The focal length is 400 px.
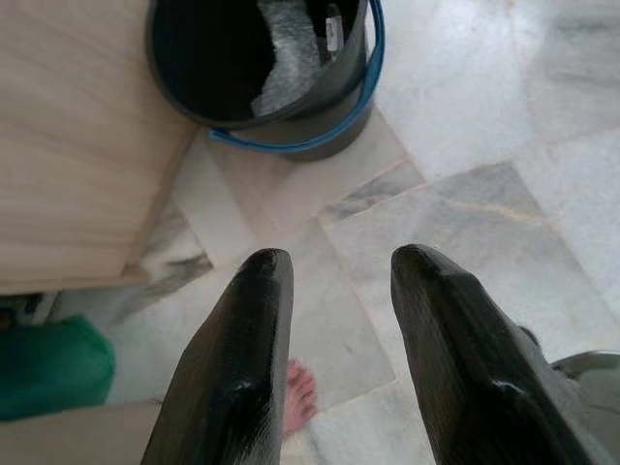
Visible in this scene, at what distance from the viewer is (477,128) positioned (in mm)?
658

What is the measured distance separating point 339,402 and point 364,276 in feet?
0.747

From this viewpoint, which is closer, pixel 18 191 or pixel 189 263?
pixel 18 191

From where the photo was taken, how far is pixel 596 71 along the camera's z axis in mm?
618

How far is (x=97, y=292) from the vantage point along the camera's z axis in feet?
2.916

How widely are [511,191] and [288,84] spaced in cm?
39.2

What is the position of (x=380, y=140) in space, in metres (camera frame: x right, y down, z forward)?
(0.118, -0.160, 0.704)

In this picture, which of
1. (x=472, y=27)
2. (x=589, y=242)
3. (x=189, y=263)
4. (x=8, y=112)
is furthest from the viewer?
(x=189, y=263)

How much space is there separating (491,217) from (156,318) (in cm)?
69.2

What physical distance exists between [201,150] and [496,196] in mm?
577

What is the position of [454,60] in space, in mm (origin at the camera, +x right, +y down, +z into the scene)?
(244, -295, 680)

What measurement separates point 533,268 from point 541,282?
0.023 metres

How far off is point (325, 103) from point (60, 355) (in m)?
0.741

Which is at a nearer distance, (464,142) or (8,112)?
(8,112)

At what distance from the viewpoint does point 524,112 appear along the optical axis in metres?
0.640

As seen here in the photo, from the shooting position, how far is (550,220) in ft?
2.003

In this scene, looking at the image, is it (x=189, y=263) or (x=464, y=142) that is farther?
(x=189, y=263)

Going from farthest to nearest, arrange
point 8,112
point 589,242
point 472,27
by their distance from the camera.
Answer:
point 472,27 > point 589,242 > point 8,112

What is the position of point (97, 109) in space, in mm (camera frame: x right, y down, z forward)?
(-300, -167, 543)

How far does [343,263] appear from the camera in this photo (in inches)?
28.01

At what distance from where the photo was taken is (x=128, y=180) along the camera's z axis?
669 millimetres

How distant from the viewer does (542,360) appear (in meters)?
0.061

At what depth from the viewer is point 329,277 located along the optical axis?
71.8 cm
